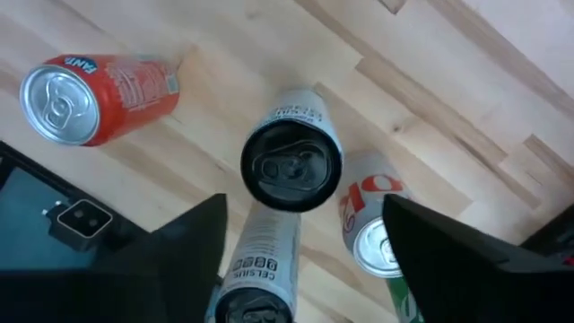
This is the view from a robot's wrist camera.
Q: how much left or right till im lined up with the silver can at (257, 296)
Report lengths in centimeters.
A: Roughly 2.9 centimeters left for the silver can at (257, 296).
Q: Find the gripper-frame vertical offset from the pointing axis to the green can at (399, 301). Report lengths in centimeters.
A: For the arm to point straight at the green can at (399, 301), its up/down shift in the end effector's frame is 18.0 centimeters down.
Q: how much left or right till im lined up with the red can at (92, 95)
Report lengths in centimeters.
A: Roughly 13.6 centimeters left for the red can at (92, 95).
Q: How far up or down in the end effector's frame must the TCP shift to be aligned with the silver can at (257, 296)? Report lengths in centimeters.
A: The gripper's vertical error to the silver can at (257, 296), expressed in its own frame, is 9.8 centimeters down.
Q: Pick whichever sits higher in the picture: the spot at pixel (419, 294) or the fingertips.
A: In the picture, the fingertips appear higher than the spot at pixel (419, 294).
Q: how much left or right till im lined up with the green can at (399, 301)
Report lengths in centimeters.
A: Roughly 10.4 centimeters right for the green can at (399, 301).
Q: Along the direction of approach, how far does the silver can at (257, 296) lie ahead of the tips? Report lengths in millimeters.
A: Approx. 53 millimeters.
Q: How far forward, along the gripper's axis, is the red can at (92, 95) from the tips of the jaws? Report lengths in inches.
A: 3.7 inches from the fingertips.
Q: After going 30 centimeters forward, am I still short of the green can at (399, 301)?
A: No.
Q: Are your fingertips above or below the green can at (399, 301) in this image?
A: In the image, the fingertips are above the green can at (399, 301).
